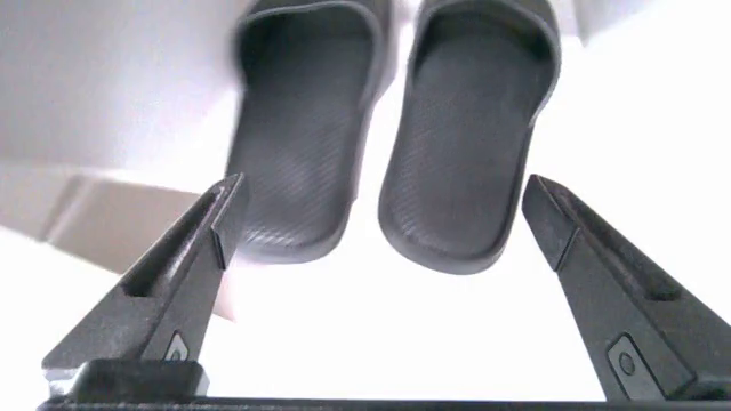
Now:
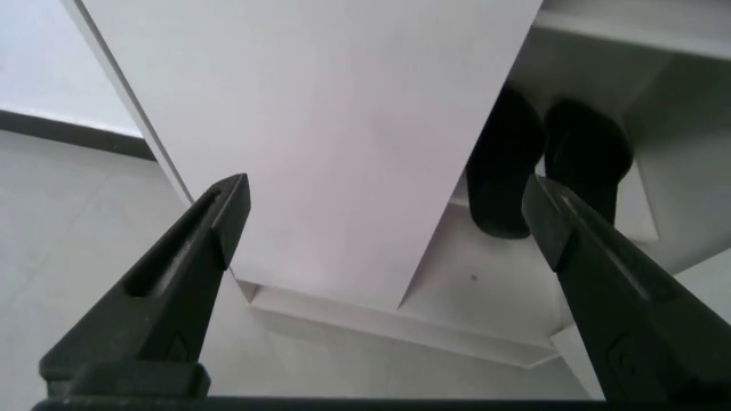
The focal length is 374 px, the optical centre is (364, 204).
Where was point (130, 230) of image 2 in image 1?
out of view
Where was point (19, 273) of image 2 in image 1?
out of view
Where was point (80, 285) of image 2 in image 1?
out of view
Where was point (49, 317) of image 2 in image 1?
out of view
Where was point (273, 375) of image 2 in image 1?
out of view
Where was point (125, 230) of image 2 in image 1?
out of view
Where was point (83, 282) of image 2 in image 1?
out of view
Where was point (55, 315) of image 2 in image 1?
out of view
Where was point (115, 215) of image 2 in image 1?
out of view
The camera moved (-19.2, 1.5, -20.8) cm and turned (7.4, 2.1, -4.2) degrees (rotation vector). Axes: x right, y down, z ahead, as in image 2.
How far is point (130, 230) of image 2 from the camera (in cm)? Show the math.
Match in image 1: out of view, so can't triangulate
Estimated depth ≈ 71.8 cm
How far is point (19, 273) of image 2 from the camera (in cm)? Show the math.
Match in image 1: out of view, so can't triangulate
Estimated depth ≈ 66.8 cm
